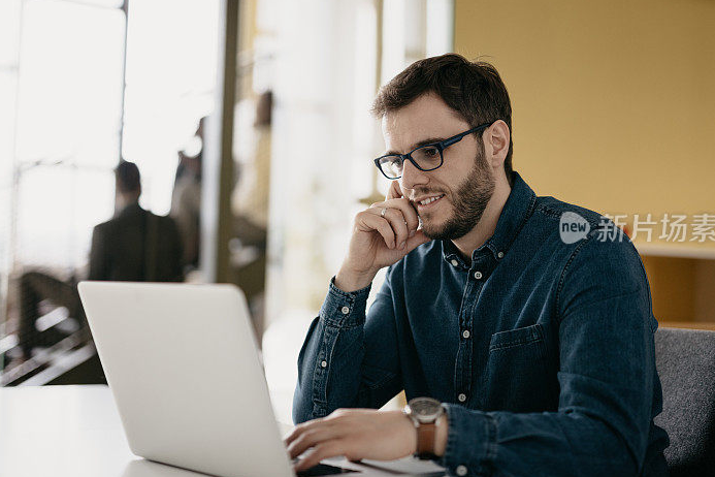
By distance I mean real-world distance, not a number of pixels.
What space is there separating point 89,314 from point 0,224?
2.73m

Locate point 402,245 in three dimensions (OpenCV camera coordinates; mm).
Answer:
(87, 13, 1560)

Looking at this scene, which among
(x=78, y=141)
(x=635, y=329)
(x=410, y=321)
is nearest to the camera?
(x=635, y=329)

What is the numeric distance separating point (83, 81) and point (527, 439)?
3300 millimetres

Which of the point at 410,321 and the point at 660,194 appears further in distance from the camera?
the point at 660,194

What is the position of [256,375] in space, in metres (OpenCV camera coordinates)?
(-0.10, 0.14, 0.84)

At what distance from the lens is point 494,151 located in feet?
5.15

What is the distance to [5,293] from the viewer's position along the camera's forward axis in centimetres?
355

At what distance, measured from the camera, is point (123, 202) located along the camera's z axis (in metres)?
3.89

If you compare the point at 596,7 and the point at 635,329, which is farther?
the point at 596,7

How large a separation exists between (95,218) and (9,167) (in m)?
0.46

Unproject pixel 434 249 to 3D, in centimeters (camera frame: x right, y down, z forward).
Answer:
(15, 2, 163)

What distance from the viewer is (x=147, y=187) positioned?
3942mm

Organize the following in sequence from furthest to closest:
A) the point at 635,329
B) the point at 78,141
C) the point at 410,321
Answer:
the point at 78,141, the point at 410,321, the point at 635,329

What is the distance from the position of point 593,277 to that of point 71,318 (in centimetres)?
316

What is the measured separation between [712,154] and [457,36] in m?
1.64

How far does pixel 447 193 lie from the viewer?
1489 mm

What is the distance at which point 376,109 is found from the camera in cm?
156

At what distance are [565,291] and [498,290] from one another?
0.58ft

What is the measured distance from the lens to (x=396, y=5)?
4176 mm

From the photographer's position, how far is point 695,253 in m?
3.70

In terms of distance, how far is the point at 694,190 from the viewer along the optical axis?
4.39 metres
